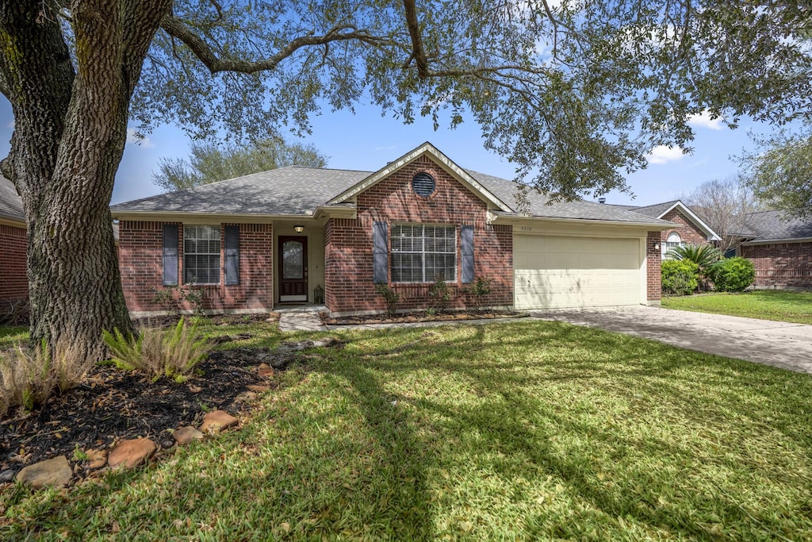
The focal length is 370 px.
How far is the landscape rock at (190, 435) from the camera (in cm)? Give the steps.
Edges: (175, 443), (203, 433)
Real size: about 25.7 cm
Size in the image = sqrt((203 - 175)^2 + (443 - 433)^2) = 30 px
Depth = focal length * real size / size in the image = 370 * 25.7 / 30 = 317.0 cm
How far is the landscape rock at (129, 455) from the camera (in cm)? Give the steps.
Edges: (108, 455), (156, 448)
Real size: about 37.4 cm
Size in the image = sqrt((156 - 108)^2 + (455 - 448)^2) = 49 px
Depth = focal length * real size / size in the image = 370 * 37.4 / 49 = 282.4 cm
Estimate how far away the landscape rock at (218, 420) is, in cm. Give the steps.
Edges: (201, 431), (235, 417)
Real size: about 34.0 cm
Size in the image = sqrt((235 - 201)^2 + (431 - 417)^2) = 37 px
Depth = focal length * real size / size in the image = 370 * 34.0 / 37 = 340.0 cm
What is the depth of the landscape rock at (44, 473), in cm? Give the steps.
Edges: (16, 481), (69, 465)
Real size: about 38.9 cm
Size in the image = sqrt((69 - 16)^2 + (481 - 465)^2) = 55 px
Depth = focal length * real size / size in the image = 370 * 38.9 / 55 = 261.7 cm
